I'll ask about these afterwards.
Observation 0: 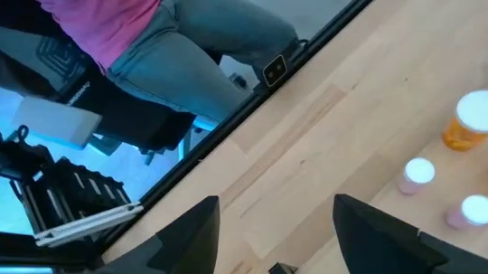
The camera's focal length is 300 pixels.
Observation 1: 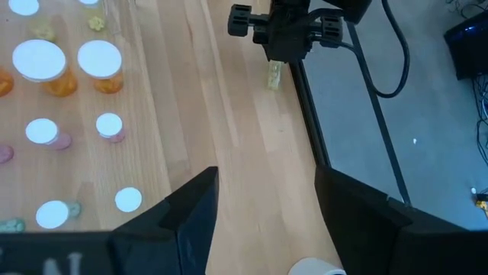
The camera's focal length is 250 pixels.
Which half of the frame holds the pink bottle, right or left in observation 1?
Left.
